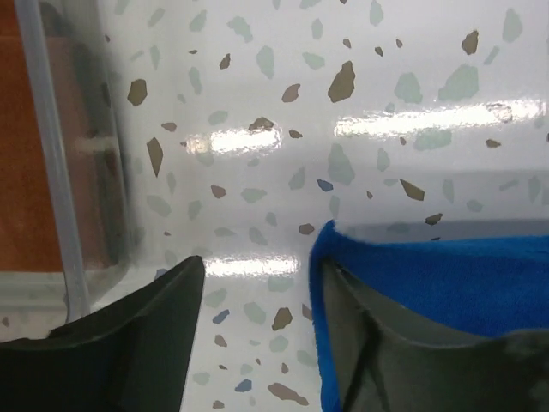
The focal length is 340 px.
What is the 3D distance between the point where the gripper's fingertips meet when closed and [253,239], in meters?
0.085

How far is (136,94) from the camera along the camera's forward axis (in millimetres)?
232

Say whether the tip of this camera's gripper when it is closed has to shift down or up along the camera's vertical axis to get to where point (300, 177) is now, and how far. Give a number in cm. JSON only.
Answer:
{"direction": "up", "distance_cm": 4.5}

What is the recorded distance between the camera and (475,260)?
197 mm

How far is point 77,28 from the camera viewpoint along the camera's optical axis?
23.0cm

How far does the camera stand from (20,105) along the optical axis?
209 millimetres

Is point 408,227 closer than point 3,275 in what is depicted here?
Yes

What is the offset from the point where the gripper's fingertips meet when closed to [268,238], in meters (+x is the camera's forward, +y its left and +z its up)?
(0.082, 0.000, 0.004)

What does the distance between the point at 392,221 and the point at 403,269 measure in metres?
0.030

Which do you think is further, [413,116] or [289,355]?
[289,355]

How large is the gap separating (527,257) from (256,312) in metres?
0.175

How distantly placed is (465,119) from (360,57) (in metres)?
0.072

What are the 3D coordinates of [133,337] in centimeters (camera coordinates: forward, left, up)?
(7.8, 3.5, -3.0)

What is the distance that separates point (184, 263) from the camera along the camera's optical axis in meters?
0.134

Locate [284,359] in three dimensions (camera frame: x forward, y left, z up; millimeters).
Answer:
(243, -3, -110)

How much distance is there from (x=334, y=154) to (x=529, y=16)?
12.7 cm

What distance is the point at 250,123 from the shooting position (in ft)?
0.721

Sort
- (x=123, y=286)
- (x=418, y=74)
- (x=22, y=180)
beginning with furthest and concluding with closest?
(x=123, y=286)
(x=22, y=180)
(x=418, y=74)

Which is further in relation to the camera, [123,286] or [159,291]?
[123,286]

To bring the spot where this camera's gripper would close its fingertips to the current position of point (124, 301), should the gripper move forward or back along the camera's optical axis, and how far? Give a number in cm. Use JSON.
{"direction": "back", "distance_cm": 5.5}

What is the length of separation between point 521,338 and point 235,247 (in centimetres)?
20.9

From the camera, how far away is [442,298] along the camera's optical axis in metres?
0.201

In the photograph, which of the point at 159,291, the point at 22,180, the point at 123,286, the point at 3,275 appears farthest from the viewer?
the point at 3,275

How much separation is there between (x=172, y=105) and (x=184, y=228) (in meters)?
0.087

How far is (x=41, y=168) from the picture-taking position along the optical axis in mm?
219

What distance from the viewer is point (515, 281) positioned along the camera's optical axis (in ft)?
0.633

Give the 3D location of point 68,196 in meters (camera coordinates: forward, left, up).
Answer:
(0.156, 0.100, 0.006)
